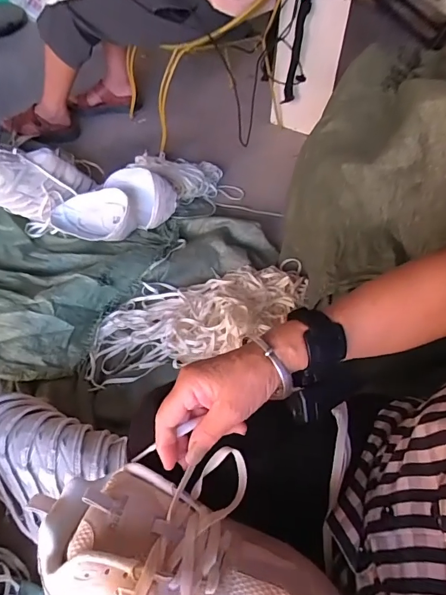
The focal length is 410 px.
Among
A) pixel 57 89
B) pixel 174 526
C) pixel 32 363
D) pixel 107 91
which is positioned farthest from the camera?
pixel 107 91

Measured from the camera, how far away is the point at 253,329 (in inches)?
32.75

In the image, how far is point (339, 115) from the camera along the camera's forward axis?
3.120 ft

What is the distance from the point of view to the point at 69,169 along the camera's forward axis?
1217mm

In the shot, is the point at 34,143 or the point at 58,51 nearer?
the point at 58,51

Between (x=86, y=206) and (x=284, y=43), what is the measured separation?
0.763m

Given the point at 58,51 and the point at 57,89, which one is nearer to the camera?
the point at 58,51

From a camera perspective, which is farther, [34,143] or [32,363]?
[34,143]

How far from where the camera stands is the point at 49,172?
116.5 cm

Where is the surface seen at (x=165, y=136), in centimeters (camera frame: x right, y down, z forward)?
(-21.5, -57.8, 150.5)

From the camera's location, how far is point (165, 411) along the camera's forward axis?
1.111 feet

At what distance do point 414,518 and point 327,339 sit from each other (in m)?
0.141

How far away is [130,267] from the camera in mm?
1017

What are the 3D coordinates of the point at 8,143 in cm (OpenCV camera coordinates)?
(-79.9, -56.6, 150.0)

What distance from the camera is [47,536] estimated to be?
1.067 feet

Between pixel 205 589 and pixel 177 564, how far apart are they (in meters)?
0.027

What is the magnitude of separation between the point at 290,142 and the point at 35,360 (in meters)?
1.282

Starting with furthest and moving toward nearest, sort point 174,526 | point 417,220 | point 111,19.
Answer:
point 111,19 → point 417,220 → point 174,526

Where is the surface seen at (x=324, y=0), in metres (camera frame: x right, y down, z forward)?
(0.301, -0.894, 1.314)

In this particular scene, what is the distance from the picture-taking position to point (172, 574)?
0.289 metres

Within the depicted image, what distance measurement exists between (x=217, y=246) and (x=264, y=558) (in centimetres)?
84.3

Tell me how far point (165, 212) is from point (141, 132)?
2.280ft

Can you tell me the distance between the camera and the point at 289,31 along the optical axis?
4.187 ft
